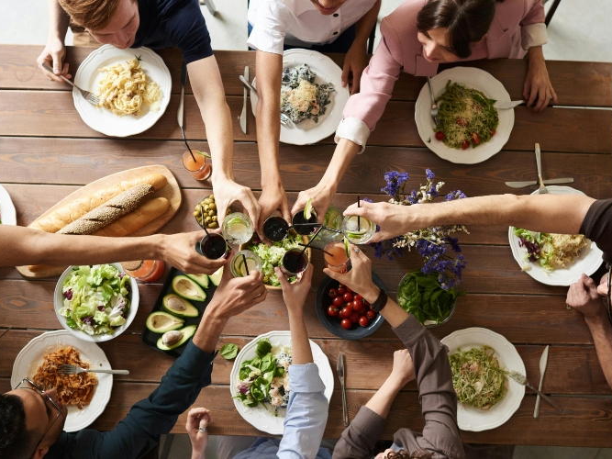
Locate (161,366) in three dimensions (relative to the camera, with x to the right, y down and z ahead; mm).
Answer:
(-665, 629, 2273)

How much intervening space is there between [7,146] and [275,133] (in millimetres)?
1339

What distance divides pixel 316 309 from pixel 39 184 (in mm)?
1467

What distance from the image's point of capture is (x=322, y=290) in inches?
87.2

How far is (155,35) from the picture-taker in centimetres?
232

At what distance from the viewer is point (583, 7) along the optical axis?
3786mm

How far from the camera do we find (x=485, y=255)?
7.64ft

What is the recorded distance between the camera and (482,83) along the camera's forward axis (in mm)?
2403

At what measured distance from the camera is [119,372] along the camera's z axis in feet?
7.27

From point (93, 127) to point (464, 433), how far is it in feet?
7.36

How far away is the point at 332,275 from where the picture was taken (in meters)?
2.09

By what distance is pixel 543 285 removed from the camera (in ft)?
7.57

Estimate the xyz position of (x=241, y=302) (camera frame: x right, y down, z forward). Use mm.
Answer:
(-262, 298, 2025)

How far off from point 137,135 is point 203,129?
323 mm

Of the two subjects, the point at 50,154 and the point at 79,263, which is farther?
the point at 50,154

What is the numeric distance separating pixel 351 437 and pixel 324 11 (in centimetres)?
184

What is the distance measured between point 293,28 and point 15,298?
188 centimetres

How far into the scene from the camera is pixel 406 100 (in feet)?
7.97

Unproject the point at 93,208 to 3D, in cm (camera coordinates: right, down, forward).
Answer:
(-99, -10, 229)
